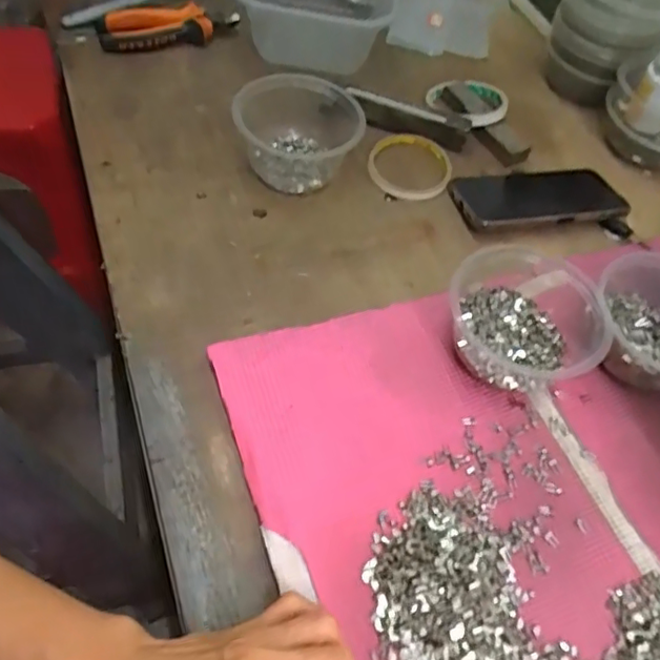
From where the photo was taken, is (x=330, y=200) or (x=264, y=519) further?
(x=330, y=200)

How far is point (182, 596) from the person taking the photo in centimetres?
37.0

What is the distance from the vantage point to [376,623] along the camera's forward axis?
0.364m

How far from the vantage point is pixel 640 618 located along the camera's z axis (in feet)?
1.247

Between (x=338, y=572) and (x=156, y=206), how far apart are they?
34.0cm

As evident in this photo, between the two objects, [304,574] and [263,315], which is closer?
[304,574]

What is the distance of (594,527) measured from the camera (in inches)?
16.35

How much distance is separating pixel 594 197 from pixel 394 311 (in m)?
0.308

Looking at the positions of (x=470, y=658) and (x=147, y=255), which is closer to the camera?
(x=470, y=658)

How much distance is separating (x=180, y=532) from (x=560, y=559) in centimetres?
24.5

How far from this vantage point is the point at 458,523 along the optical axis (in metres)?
0.401

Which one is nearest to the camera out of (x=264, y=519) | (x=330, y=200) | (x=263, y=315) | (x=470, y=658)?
(x=470, y=658)

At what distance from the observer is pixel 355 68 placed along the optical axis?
0.693 m

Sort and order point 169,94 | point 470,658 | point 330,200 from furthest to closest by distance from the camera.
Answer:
point 169,94, point 330,200, point 470,658

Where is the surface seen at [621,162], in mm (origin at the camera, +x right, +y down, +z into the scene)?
(309, -177, 654)

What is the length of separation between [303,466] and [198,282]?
17.7cm

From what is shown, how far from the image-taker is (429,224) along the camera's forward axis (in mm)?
568

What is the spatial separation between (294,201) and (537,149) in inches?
10.27

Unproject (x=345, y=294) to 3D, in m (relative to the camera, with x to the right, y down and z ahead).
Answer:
(0.013, -0.030, 0.520)

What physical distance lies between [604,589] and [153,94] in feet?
1.922

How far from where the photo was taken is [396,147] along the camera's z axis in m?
0.619

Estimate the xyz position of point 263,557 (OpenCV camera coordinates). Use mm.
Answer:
(-42, 143, 388)

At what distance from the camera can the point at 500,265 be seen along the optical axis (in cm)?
46.8
